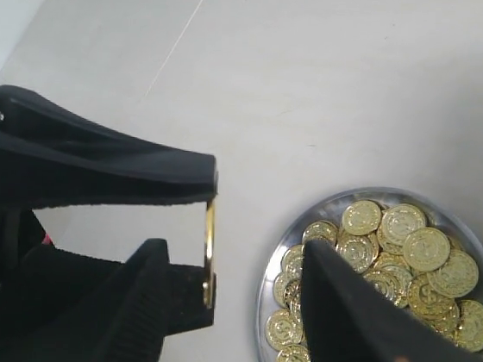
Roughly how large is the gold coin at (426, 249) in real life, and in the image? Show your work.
Physical size ≈ 3.2 cm
Endpoints: (426, 227), (426, 271)
Apparent size = 271 - 227 = 44 px
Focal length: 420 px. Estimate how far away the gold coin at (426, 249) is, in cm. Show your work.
Distance = focal length * physical size / apparent size = 420 * 3.2 / 44 = 30.5 cm
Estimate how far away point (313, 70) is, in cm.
51.9
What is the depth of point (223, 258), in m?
0.481
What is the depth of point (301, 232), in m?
0.410
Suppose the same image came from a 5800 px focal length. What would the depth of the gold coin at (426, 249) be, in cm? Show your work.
Distance = focal length * physical size / apparent size = 5800 * 3.2 / 44 = 421.8 cm
